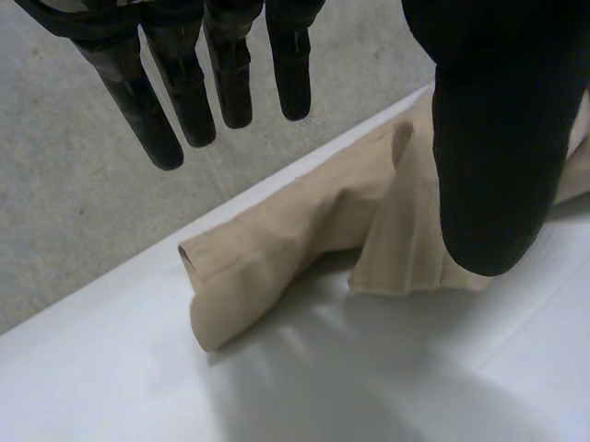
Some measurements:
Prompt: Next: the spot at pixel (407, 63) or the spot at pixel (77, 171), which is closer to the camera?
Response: Should be the spot at pixel (77, 171).

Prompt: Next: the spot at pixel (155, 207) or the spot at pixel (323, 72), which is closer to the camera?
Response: Should be the spot at pixel (155, 207).

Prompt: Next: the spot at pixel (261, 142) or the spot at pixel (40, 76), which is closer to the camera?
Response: Should be the spot at pixel (40, 76).

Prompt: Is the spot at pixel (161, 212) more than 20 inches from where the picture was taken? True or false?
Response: true

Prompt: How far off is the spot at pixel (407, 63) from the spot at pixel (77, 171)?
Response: Roughly 26.4 inches.

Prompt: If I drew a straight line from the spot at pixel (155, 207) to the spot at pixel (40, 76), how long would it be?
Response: Straight line: 9.4 inches.

